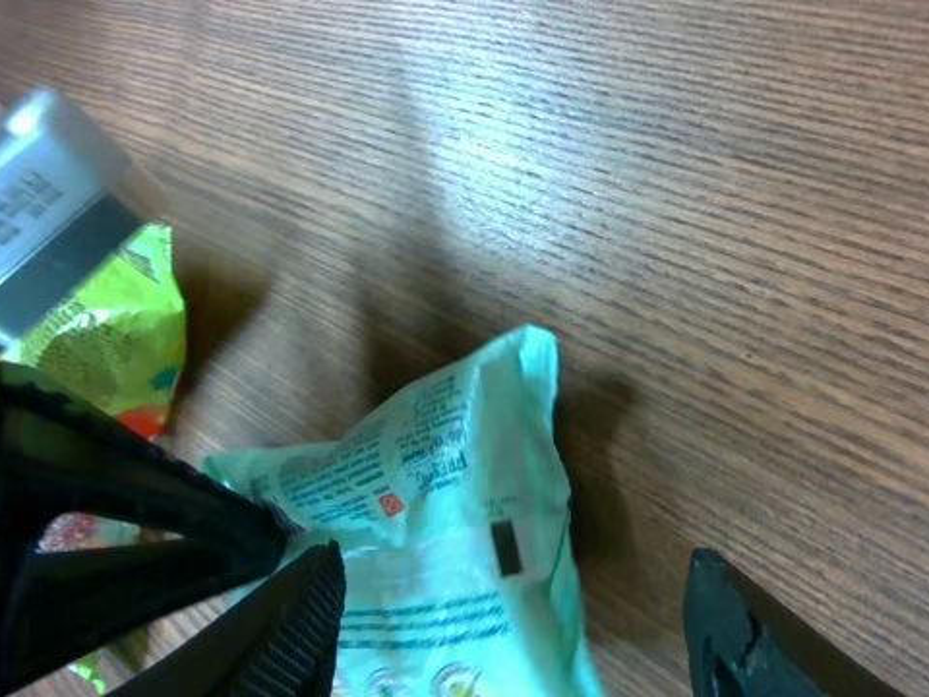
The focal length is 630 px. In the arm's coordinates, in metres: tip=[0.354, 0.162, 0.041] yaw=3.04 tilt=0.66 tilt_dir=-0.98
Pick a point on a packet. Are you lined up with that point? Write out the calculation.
Packet: pixel (434, 492)
Where the gripper would land if lowered vertically: (621, 513)
Error right in the picture ~ -0.034 m
Error up in the picture ~ 0.007 m
Picture right, in the arm's axes = (cos(yaw), sin(yaw)) = (cos(3.04), sin(3.04)) = (-0.995, 0.101)
Picture up, in the arm's axes = (-sin(yaw), cos(yaw)) = (-0.101, -0.995)
Move = error right * picture right + error up * picture up = -0.034 * (-0.995, 0.101) + 0.007 * (-0.101, -0.995) = (0.033, -0.010) m
Target = tip + move = (0.354, 0.162) + (0.033, -0.010) = (0.387, 0.152) m
Length of the move = sqrt(0.033**2 + (-0.010)**2) = 0.034 m
Lined up (within 0.02 m)? 0.034 >= 0.02, so no
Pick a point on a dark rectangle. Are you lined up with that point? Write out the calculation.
Dark rectangle: pixel (504, 529)
Where the gripper would land if lowered vertically: (621, 513)
Error right in the picture ~ -0.017 m
Error up in the picture ~ 0.000 m
Picture right, in the arm's axes = (cos(yaw), sin(yaw)) = (cos(3.04), sin(3.04)) = (-0.995, 0.101)
Picture up, in the arm's axes = (-sin(yaw), cos(yaw)) = (-0.101, -0.995)
Move = error right * picture right + error up * picture up = -0.017 * (-0.995, 0.101) + 0.000 * (-0.101, -0.995) = (0.017, -0.002) m
Target = tip + move = (0.354, 0.162) + (0.017, -0.002) = (0.371, 0.160) m
Length of the move = sqrt(0.017**2 + (-0.002)**2) = 0.017 m
Lined up (within 0.02 m)? 0.017 < 0.02, so yes
